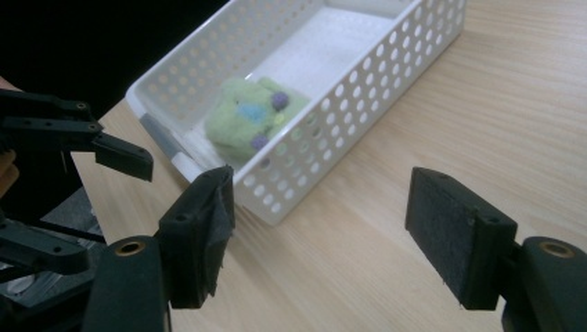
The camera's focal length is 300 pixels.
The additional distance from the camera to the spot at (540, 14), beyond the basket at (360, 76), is 5 centimetres.
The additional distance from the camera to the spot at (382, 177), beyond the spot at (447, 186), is 16 centimetres.
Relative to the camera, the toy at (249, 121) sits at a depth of 27 centimetres.
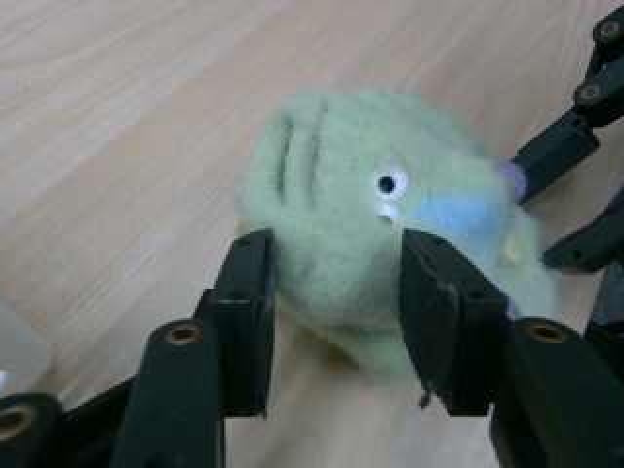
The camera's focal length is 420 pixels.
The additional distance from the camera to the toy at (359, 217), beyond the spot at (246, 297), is 3 centimetres.
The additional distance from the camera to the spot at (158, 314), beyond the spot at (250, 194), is 3 centimetres.
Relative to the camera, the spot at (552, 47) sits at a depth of 24 centimetres.
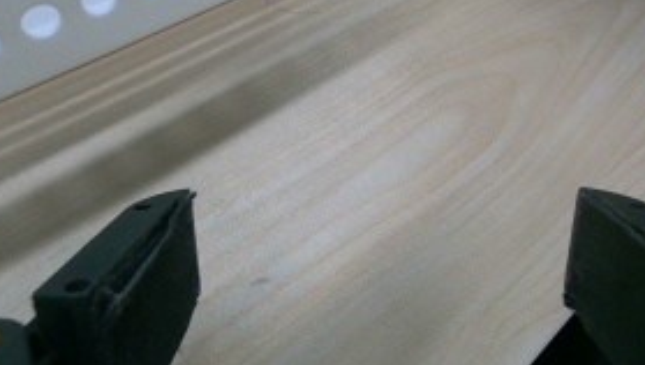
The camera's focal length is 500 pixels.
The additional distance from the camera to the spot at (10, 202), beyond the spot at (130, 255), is 5 centimetres.
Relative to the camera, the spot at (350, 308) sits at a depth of 12 centimetres.
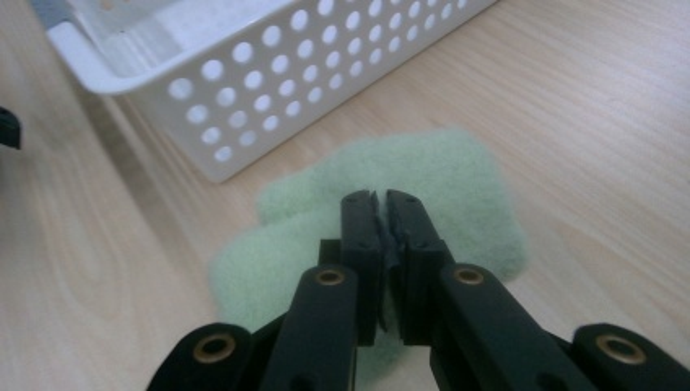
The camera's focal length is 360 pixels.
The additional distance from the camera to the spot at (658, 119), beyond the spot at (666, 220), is 3 centimetres.
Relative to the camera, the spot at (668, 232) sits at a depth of 16 centimetres.
